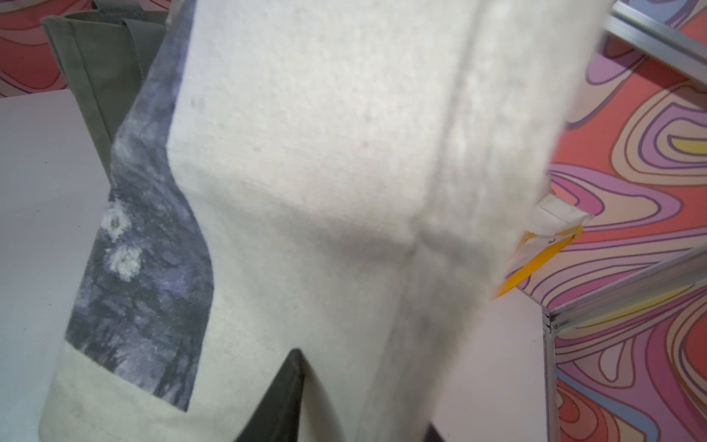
> Roughly how much farther back than pixel (x=159, y=96) is pixel (x=529, y=315)? Tell me briefly.
Just about 19.8 inches.
> Compute the norm of the vector from pixel (x=151, y=101) to pixel (x=159, y=96). Tell me briefly.
Estimated: 0.2 inches.
> Estimate the distance that separates pixel (x=149, y=93) and pixel (x=529, y=315). Tell me briefly.
My estimate is 30.0 inches.
> Give me the depth of pixel (x=121, y=400). Tell me briefly.
Close to 4.6 inches.
> Please tell me the depth of pixel (x=180, y=212) as seen from the camera. Tell me briefly.
Somewhere near 3.9 inches.
> Find the real distance, not the image one, between pixel (x=121, y=400) and pixel (x=225, y=213). Tell me briefly.
They're about 4.2 inches apart.
